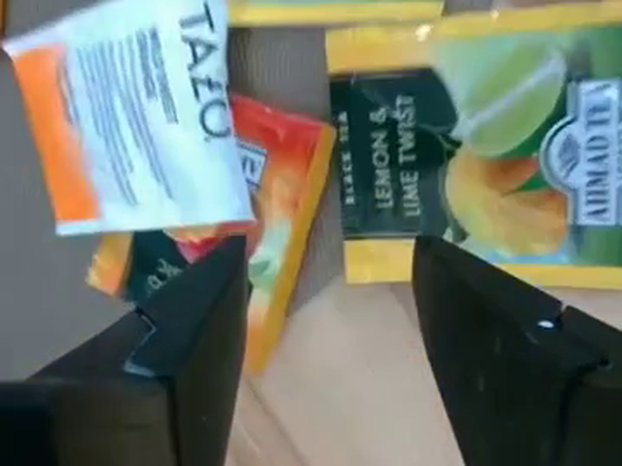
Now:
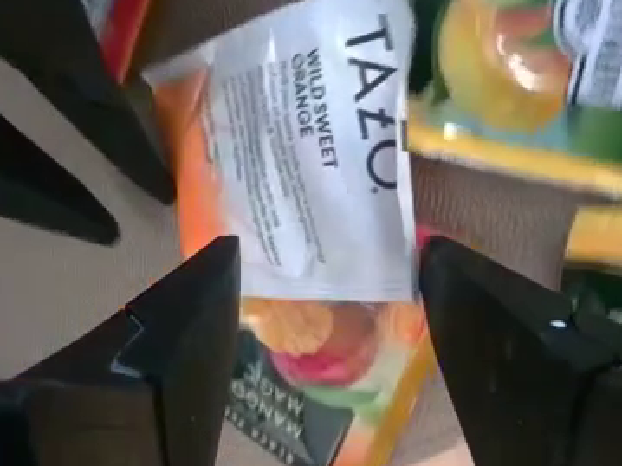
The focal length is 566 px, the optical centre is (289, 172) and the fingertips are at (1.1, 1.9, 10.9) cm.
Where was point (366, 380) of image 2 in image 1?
[257, 255]
